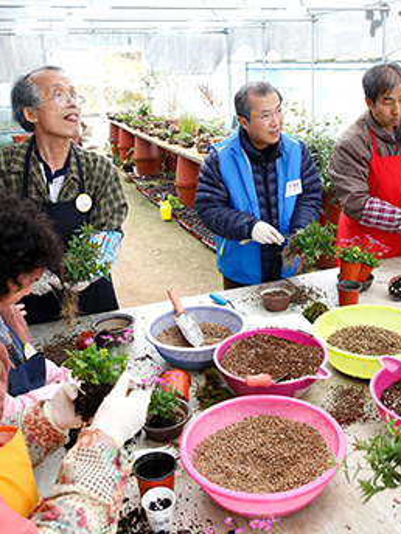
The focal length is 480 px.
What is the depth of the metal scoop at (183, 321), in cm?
209.8
